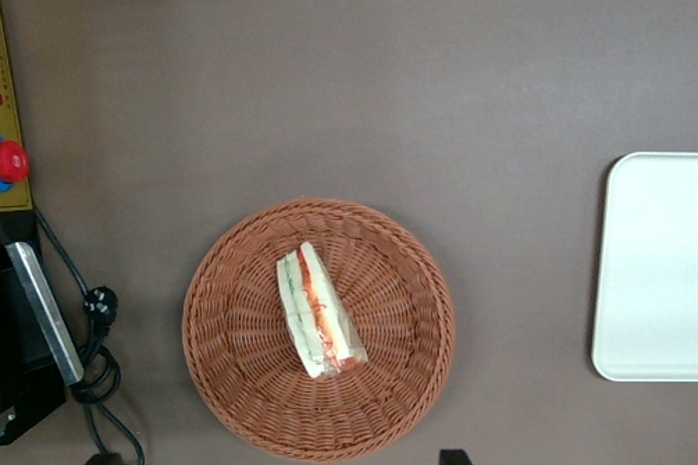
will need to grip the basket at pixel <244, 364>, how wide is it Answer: It's about 29.2cm across.
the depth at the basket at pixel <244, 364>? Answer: Looks like 63.1cm.
